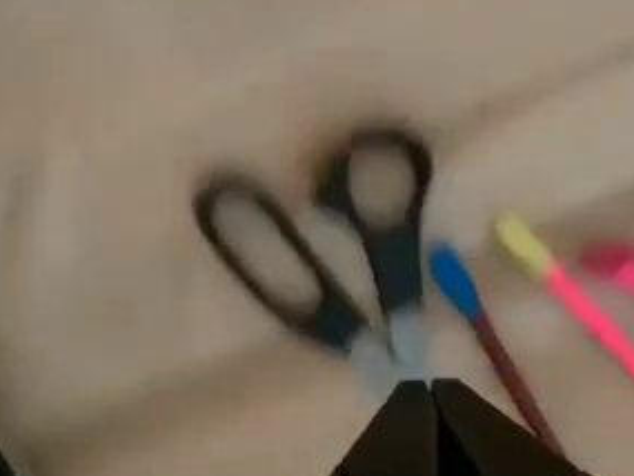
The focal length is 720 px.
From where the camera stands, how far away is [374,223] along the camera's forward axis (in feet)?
0.83

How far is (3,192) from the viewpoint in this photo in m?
0.25

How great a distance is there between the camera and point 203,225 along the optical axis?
251 millimetres

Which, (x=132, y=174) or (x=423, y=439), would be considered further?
(x=132, y=174)

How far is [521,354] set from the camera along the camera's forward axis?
261 millimetres

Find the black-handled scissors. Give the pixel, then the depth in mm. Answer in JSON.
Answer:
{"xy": [397, 270], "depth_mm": 255}

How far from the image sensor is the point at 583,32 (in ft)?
0.79

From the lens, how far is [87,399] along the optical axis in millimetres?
262

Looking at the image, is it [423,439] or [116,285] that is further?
[116,285]

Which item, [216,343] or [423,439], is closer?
[423,439]

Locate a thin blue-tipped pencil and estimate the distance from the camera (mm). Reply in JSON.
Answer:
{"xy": [481, 328], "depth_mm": 259}

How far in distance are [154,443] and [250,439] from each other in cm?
3.5

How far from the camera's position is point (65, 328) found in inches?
10.13

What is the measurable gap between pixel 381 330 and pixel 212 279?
0.206ft

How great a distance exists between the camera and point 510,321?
0.848 feet

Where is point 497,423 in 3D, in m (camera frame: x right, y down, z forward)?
(0.022, 0.023, 0.086)

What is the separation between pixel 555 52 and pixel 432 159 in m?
0.05

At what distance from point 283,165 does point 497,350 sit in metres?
0.10

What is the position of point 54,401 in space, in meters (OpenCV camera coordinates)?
(-0.094, 0.059, 0.262)
